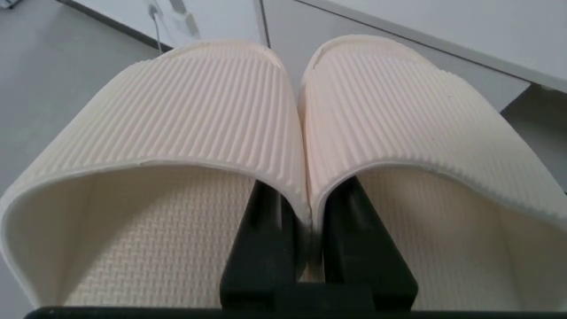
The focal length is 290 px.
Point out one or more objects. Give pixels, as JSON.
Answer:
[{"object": "cream ribbed foam slippers", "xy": [221, 97]}]

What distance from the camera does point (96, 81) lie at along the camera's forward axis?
1250 millimetres
